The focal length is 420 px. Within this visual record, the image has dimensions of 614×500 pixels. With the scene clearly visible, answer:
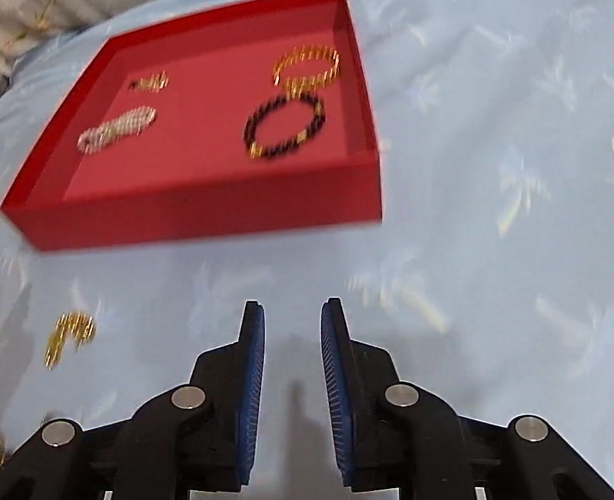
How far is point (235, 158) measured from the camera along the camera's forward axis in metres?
0.284

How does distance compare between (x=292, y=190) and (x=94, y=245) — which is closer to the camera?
(x=292, y=190)

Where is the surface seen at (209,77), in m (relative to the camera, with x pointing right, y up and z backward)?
(-0.089, 0.156, -0.357)

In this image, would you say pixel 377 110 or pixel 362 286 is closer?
pixel 362 286

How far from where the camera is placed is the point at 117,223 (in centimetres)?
23.2

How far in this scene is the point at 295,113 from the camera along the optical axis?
30.0 centimetres

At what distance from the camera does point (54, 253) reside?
261mm

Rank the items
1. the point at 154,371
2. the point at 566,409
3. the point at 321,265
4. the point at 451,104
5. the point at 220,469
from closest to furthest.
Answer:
the point at 220,469, the point at 566,409, the point at 154,371, the point at 321,265, the point at 451,104

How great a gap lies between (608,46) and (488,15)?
4.54 inches

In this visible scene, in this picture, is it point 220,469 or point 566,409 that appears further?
point 566,409

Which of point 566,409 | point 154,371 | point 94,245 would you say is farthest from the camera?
point 94,245

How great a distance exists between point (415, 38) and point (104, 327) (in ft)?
1.064

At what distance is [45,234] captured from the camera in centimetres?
24.3

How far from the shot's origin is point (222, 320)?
0.211 metres

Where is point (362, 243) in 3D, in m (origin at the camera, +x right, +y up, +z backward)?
(0.029, 0.003, -0.225)

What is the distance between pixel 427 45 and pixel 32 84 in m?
0.455

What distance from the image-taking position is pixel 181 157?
29.6cm

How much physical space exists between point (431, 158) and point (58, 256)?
25.7 cm

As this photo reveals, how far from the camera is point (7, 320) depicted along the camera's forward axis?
231 millimetres

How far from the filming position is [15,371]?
0.207m

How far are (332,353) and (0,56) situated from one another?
73.5cm

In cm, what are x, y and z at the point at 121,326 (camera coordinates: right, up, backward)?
(-10.2, -4.4, -21.8)
